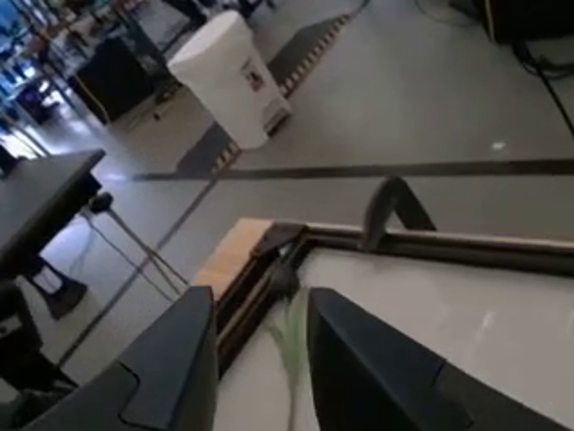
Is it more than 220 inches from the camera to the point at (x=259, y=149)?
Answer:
nope
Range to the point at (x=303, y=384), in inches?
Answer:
23.0 inches
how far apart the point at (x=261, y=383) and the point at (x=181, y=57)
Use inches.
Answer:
99.5 inches
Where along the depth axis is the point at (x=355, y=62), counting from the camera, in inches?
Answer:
129.3 inches
